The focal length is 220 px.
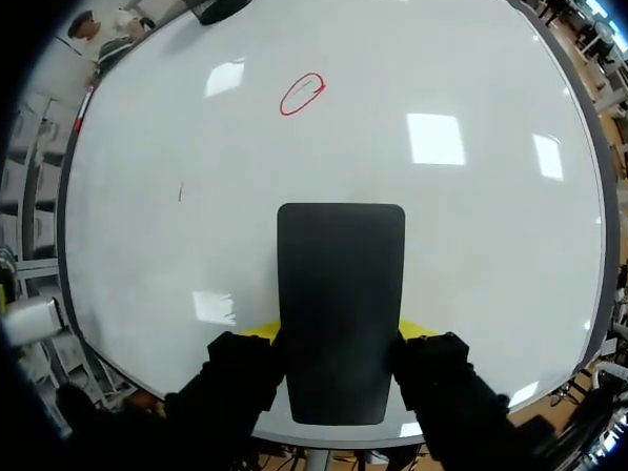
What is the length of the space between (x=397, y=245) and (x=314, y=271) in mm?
33

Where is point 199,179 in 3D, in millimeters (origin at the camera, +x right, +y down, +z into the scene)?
(-91, -44, 154)

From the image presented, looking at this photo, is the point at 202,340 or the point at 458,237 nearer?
the point at 458,237

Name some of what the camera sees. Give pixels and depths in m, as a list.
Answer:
- glossy whiteboard (488, 249): 0.116 m
- eraser (340, 291): 0.081 m

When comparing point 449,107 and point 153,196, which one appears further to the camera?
point 153,196

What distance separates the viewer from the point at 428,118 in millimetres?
122

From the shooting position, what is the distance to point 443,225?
0.403 feet

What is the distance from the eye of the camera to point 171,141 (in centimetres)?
16.1

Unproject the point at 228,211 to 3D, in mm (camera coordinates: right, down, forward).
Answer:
(-61, -17, 149)

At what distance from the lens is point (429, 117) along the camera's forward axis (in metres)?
0.12

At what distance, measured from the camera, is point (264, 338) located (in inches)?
3.25

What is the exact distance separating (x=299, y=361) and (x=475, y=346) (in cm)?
13.4

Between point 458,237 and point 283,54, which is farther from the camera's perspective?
point 283,54

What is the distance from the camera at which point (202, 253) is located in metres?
0.15

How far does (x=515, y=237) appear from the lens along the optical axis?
111 millimetres

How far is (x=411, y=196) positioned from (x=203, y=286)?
0.16m

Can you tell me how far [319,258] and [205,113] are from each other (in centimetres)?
16.6

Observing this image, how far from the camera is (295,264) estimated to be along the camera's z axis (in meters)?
0.08
